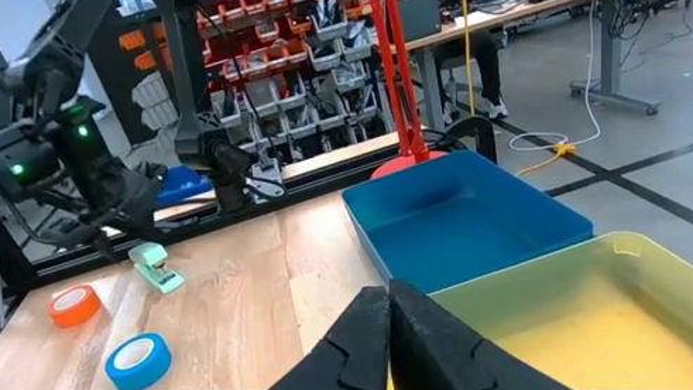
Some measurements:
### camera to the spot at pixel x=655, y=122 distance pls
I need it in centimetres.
Around 285.7 centimetres.

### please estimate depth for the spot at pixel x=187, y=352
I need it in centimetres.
It's 49.8 centimetres away.

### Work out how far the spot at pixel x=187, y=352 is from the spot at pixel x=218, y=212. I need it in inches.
Just about 13.0 inches.

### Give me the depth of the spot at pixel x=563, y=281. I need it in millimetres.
408 millimetres, roughly.

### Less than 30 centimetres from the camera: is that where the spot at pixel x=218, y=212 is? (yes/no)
No

